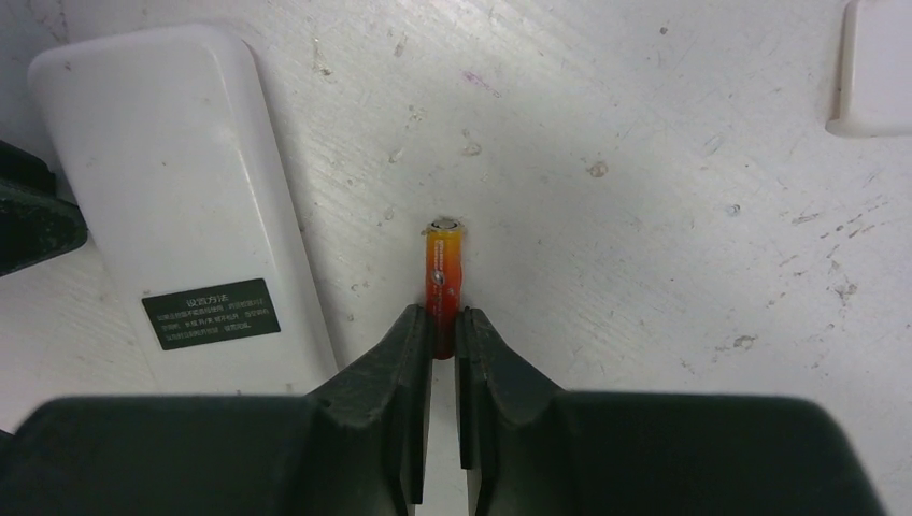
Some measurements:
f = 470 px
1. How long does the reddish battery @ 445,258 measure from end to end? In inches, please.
I'd guess 1.7in.
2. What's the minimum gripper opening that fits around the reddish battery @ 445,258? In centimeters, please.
Somewhere near 1.1cm.
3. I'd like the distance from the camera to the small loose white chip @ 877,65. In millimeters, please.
It's about 121mm away.
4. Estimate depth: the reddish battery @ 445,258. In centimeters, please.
Depth: 13.5cm.
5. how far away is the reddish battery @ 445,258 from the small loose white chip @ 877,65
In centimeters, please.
approx 12.5cm
